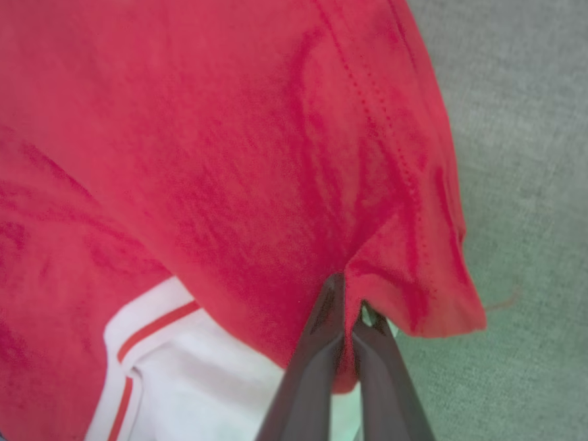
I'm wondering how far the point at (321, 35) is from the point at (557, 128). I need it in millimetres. roughly 74 mm
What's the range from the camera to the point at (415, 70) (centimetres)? roughly 9 cm
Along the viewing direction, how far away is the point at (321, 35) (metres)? roughly 0.09 m
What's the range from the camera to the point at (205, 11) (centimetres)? roughly 10 cm
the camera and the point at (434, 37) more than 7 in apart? no
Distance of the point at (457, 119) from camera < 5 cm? no
